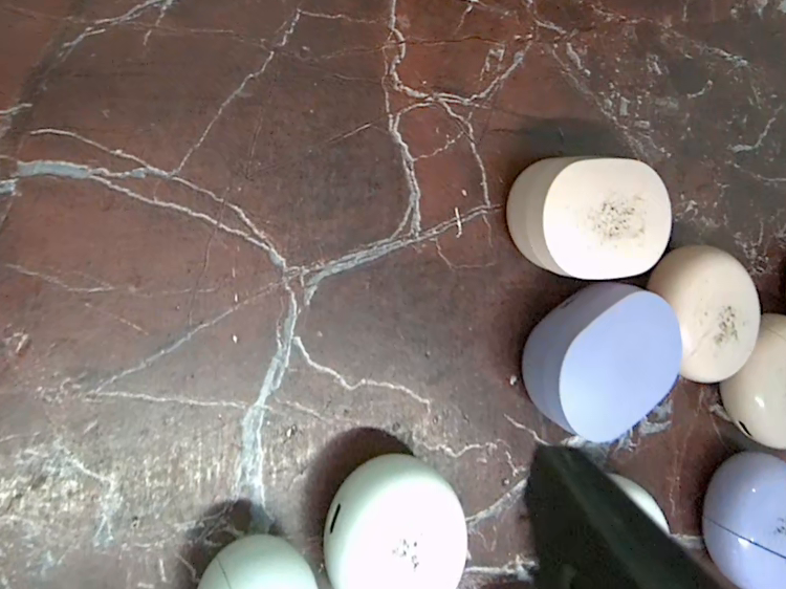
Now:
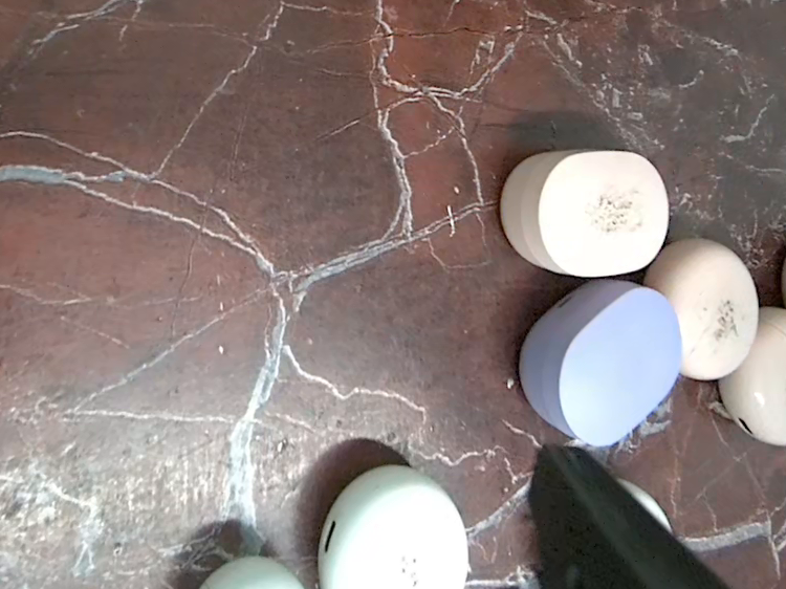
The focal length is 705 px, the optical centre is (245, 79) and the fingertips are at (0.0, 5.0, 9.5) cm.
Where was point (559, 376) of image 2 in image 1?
[559, 375]
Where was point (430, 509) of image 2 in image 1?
[431, 498]
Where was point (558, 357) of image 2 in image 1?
[558, 356]
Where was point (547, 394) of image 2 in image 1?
[548, 391]
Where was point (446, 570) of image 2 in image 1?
[446, 555]
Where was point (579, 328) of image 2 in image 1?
[579, 329]
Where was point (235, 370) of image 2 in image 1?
[248, 358]
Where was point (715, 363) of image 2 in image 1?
[715, 366]
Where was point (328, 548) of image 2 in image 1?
[333, 530]
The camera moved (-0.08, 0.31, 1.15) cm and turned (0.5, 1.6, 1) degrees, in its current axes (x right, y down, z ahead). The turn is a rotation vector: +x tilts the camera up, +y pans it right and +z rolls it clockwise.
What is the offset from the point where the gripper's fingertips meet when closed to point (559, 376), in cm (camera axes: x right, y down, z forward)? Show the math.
In image 1: (559, 375)
Lens distortion: small
Corrected for the turn = (559, 375) rotated by (-0.5, -1.6, -1) degrees = (542, 373)
Parallax in x = 542 − 559 = -17 px
Pixels from centre = 542 − 245 = 297 px
Depth = (focal length × move right − pixels from centre × move ahead) / parallax = (705 × (-0.08) − 297 × 1.15) / (-17) = (-56.4 − 341.55) / (-17) = -397.95 / (-17) = 23.4 cm
Right of the camera ≈ 10.4 cm
Down from the camera ≈ 9.3 cm
From the fingertips = (right, down, depth) − fingertips = (10.4, 9.3, 23.4) − (0.0, 5.0, 9.5) = (10.4, 4.3, 13.9) cm
Is that point where the fingertips would close? no
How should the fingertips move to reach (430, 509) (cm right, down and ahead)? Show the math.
In image 1: (431, 498)
Lens distortion: small
Corrected for the turn = (431, 498) rotated by (-0.5, -1.6, -1) degrees = (418, 500)
Parallax in x = 418 − 430 = -12 px
Pixels from centre = 418 − 245 = 173 px
Depth = (focal length × move right − pixels from centre × move ahead) / parallax = (705 × (-0.08) − 173 × 1.15) / (-12) = (-56.4 − 198.95) / (-12) = -255.35 / (-12) = 21.3 cm
Right of the camera ≈ 5.6 cm
Down from the camera ≈ 12.2 cm
From the fingertips = (right, down, depth) − fingertips = (5.6, 12.2, 21.3) − (0.0, 5.0, 9.5) = (5.6, 7.2, 11.8) cm
Is that point where the fingertips would close? no
